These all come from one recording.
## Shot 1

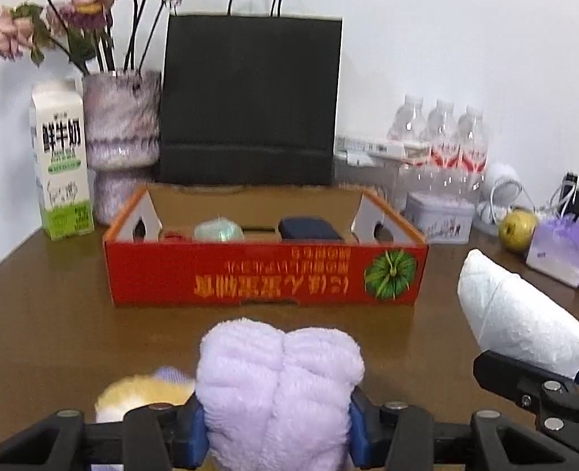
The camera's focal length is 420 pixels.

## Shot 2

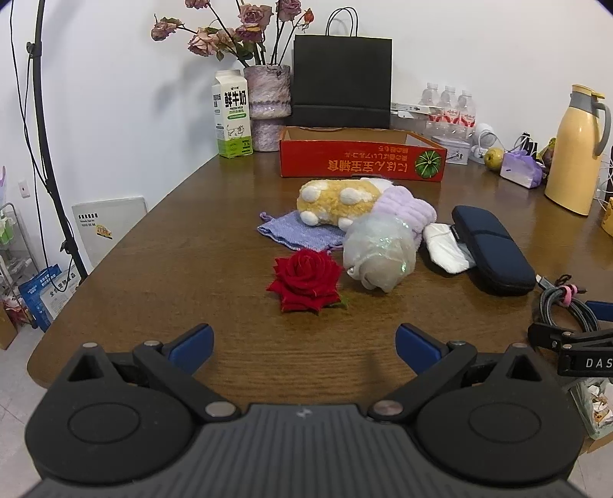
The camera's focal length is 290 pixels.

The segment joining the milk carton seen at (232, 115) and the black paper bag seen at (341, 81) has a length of 11.5 inches.
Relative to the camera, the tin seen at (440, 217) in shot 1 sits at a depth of 25.3 inches.
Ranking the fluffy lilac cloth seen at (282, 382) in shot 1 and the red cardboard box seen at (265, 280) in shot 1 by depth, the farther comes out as the red cardboard box.
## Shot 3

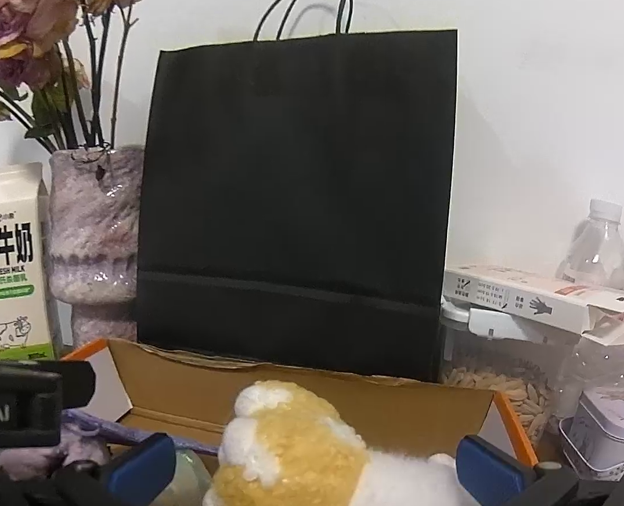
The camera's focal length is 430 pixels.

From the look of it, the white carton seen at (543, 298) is 10.2 inches from the camera.
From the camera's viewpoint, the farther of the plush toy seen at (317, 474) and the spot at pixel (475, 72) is the spot at pixel (475, 72).
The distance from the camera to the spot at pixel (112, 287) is 14.4 inches.
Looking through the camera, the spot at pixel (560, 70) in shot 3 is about 13.8 inches away.
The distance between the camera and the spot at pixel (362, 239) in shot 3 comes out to 11.9 inches.
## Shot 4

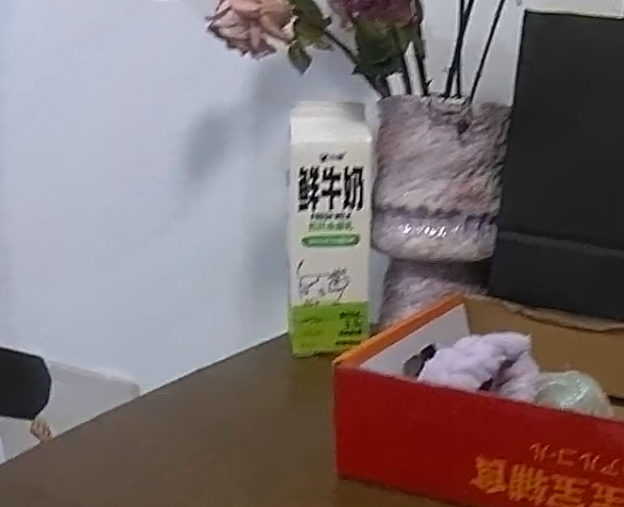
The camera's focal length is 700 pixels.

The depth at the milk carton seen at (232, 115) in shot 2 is 25.2 inches.
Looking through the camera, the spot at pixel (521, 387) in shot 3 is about 11.8 inches away.
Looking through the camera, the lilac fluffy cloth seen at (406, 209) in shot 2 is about 10.4 inches away.
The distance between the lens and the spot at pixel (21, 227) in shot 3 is 13.9 inches.
